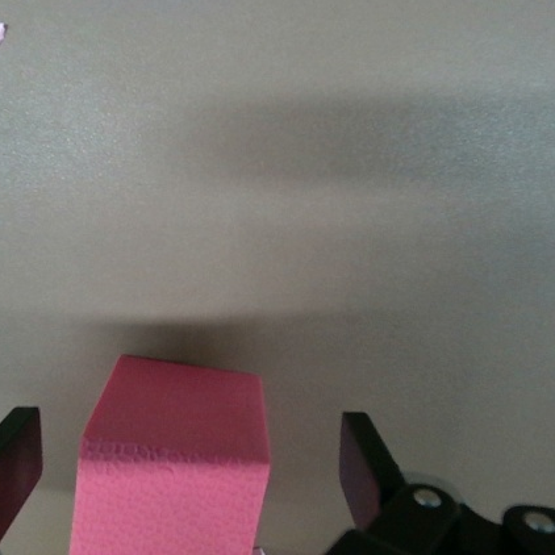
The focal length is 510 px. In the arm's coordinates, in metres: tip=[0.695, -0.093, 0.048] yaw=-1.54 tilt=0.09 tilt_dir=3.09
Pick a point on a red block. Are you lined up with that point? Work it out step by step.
Red block: pixel (174, 449)
Where the gripper would land: (192, 435)
Error right in the image: about -0.005 m
Error up in the image: about -0.001 m
Image right, in the arm's axes = (cos(yaw), sin(yaw)) = (cos(-1.54), sin(-1.54)) = (0.031, -1.000)
Image up, in the arm's axes = (-sin(yaw), cos(yaw)) = (1.000, 0.031)
Move = error right * image right + error up * image up = -0.005 * (0.031, -1.000) + (-0.001) * (1.000, 0.031) = (-0.001, 0.005) m
New position = tip + move = (0.695, -0.093) + (-0.001, 0.005) = (0.694, -0.088) m
Length of the move = sqrt((-0.001)^2 + 0.005^2) = 0.005 m
Lined up (within 0.02 m)? 0.005 < 0.02, so yes
